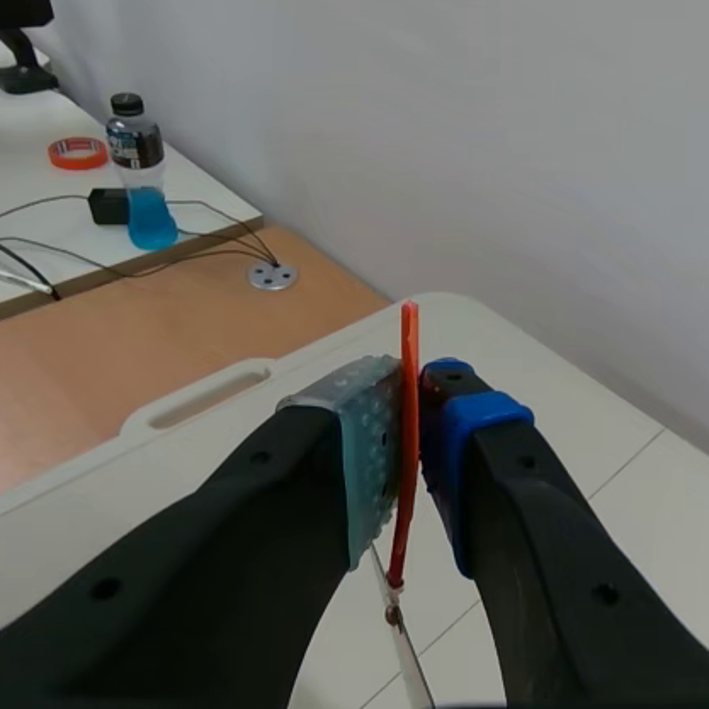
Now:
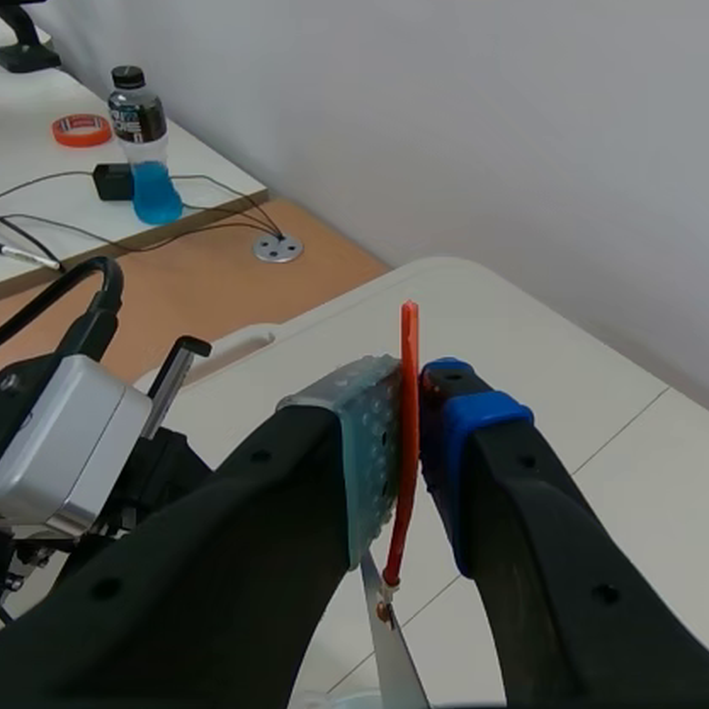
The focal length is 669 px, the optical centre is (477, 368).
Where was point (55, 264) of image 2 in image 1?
[47, 288]
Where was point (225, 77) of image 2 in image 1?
[224, 105]
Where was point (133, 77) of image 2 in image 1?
[132, 104]
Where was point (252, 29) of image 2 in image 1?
[252, 59]
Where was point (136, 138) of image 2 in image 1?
[133, 164]
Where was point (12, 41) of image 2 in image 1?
[11, 63]
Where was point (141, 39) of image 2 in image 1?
[141, 63]
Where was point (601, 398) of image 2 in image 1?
[597, 440]
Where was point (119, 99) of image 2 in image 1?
[118, 126]
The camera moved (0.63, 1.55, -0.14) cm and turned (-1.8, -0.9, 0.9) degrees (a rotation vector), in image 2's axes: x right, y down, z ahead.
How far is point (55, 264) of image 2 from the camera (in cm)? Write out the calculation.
Same point in image 1: (47, 288)
Lens distortion: too large to triangulate
Estimated depth ≈ 89.9 cm
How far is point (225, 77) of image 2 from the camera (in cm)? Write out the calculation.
Same point in image 1: (224, 105)
Lens distortion: small
With the camera's turn undone = (224, 105) rotated by (1.8, 0.9, -0.9) degrees = (228, 86)
Disparity in y = 86 − 77 = 9 px, too small to triangulate
Estimated depth ≈ 105.8 cm
